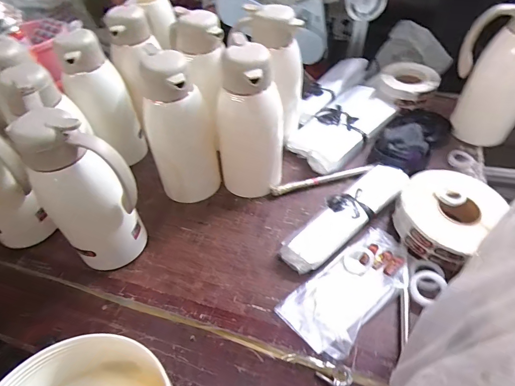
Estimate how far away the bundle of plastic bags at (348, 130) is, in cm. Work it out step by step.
Edge pixels: (376, 92), (306, 162)
True size ≈ 25.0 cm
Size in pixels = sqrt((376 - 306)^2 + (162 - 92)^2) = 99 px
Focal length ≈ 330 px
Depth = focal length * true size / size in pixels = 330 * 25.0 / 99 = 83.3 cm
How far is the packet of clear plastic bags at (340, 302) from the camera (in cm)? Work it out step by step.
Edge pixels: (398, 243), (303, 340)
True size ≈ 24.3 cm
Size in pixels = sqrt((398 - 303)^2 + (340 - 243)^2) = 136 px
Depth = focal length * true size / size in pixels = 330 * 24.3 / 136 = 59.0 cm
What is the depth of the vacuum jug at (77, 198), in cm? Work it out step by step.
Edge pixels: (28, 111), (137, 257)
True size ≈ 30.7 cm
Size in pixels = sqrt((137 - 28)^2 + (257 - 111)^2) = 182 px
Depth = focal length * true size / size in pixels = 330 * 30.7 / 182 = 55.7 cm
